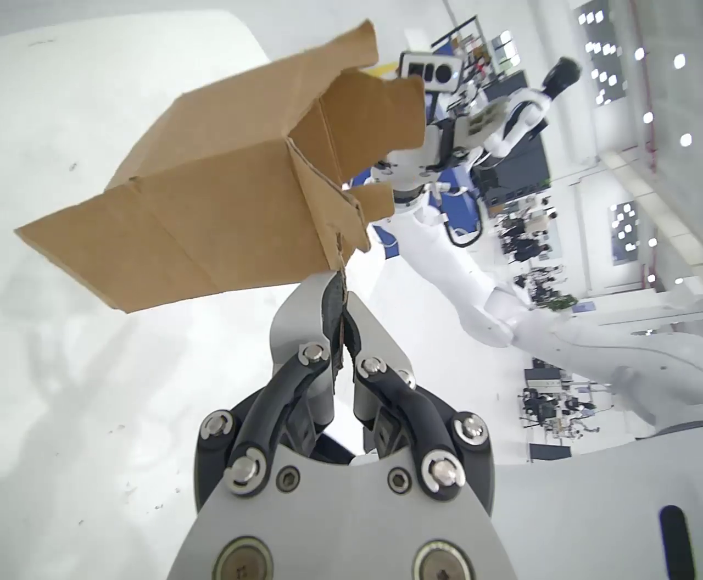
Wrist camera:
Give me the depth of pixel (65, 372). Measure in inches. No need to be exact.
approximately 9 in
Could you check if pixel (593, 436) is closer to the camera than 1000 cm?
yes
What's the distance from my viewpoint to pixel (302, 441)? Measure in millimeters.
approximately 83 mm
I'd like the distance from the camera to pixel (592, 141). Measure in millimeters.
approximately 4767 mm
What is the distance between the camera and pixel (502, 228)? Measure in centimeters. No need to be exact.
approximately 590 cm
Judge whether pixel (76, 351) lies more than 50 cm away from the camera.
no
